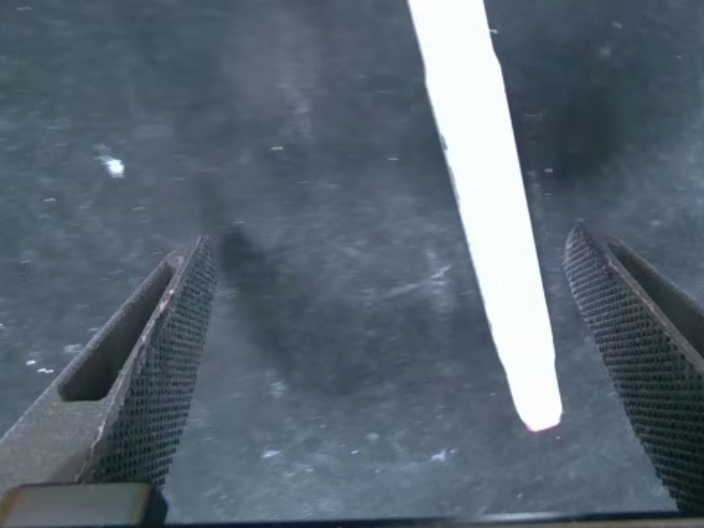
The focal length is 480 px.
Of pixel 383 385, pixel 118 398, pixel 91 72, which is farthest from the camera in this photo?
pixel 383 385

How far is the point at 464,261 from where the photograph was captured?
0.471 feet

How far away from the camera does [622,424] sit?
0.182m

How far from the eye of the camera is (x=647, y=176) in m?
0.138

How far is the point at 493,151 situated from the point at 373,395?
3.47 inches

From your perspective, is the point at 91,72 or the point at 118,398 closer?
the point at 118,398

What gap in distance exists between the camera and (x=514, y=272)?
0.146 m

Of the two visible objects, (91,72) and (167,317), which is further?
(91,72)

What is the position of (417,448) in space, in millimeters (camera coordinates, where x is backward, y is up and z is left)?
(-175, -68, -24)

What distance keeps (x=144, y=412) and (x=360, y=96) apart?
0.287 ft

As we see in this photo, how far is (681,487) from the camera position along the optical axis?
0.266ft

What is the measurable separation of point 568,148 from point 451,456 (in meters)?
0.117

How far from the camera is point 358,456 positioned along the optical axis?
17.4 centimetres

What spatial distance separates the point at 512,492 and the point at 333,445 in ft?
0.262

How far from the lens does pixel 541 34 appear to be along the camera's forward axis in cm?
11.9

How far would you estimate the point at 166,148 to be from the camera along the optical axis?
122 millimetres

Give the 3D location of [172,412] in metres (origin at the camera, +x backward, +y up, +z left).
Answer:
(-0.092, -0.029, 0.035)

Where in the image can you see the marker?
[487,206]
